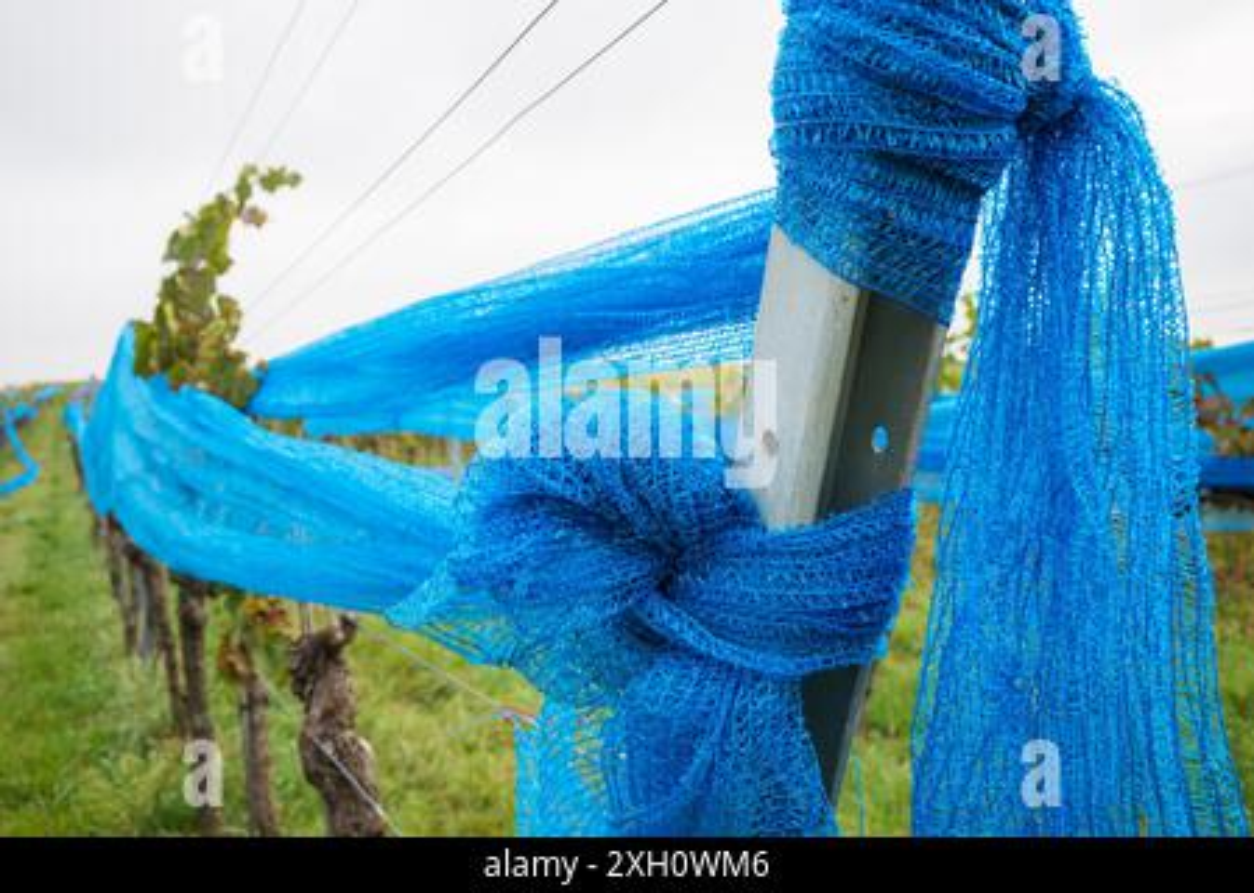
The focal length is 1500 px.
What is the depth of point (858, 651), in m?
0.58
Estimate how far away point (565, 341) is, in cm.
79.0
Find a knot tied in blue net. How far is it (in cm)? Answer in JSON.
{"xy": [663, 634], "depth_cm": 59.1}
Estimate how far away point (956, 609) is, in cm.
59.3
